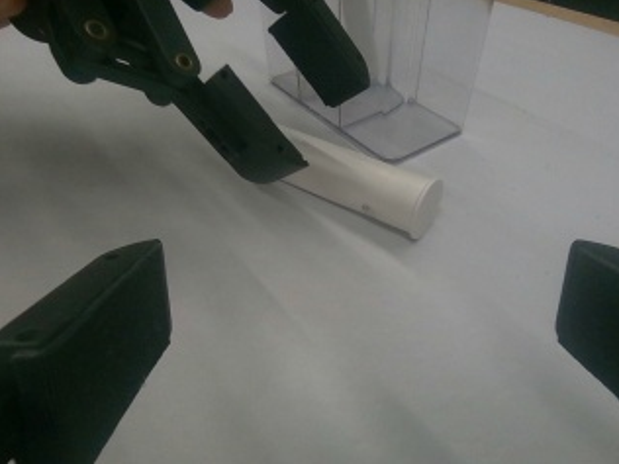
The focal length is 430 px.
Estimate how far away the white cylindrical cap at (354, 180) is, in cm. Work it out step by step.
Real size ~ 2.3 cm
Edge pixels: (346, 205), (363, 155)
Size in the image = sqrt((363 - 346)**2 + (205 - 155)**2) = 53 px
Distance from the camera = focal length * real size / size in the image = 430 * 2.3 / 53 = 18.7 cm
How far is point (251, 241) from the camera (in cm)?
18.3
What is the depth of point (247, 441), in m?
0.12
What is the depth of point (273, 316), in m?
0.16
